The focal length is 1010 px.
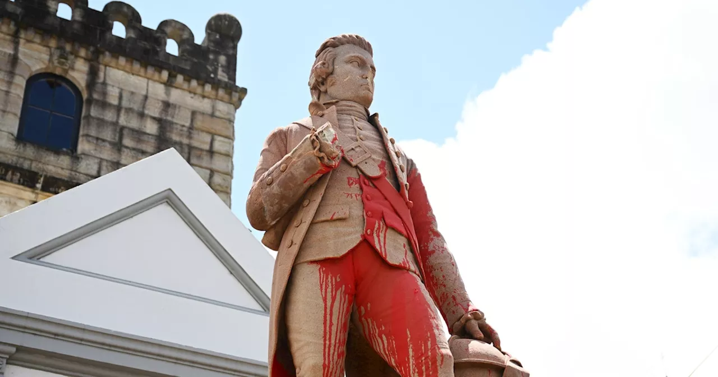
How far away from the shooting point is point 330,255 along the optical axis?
4395 millimetres

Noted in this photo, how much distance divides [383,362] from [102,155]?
12805mm

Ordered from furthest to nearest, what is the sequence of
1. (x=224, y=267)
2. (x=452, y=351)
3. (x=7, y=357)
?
(x=224, y=267) → (x=7, y=357) → (x=452, y=351)

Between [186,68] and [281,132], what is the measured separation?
13.8 meters

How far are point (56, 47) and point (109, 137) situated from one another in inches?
76.5

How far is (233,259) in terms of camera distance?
10.0 metres

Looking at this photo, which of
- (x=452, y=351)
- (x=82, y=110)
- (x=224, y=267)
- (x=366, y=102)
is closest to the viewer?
(x=452, y=351)

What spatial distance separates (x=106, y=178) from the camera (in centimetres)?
1002

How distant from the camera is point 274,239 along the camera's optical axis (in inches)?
187

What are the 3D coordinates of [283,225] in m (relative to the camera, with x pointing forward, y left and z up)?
(4.70, 0.35, -0.17)

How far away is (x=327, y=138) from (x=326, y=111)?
1.68 feet

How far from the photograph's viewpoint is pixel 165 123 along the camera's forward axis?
1759cm

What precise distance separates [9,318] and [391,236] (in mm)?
5125

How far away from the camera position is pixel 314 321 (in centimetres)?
429

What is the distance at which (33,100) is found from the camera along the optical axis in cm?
1686

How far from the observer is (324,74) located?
5102 millimetres

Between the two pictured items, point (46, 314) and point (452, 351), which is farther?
point (46, 314)

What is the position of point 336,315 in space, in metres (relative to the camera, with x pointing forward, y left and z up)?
(4.33, 0.10, -0.54)

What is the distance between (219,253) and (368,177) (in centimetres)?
556

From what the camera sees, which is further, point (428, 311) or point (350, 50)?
point (350, 50)

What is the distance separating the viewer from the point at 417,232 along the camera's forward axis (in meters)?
4.94

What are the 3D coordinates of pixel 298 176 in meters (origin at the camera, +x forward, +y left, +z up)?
(4.47, 0.27, 0.05)

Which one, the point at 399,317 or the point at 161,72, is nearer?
the point at 399,317
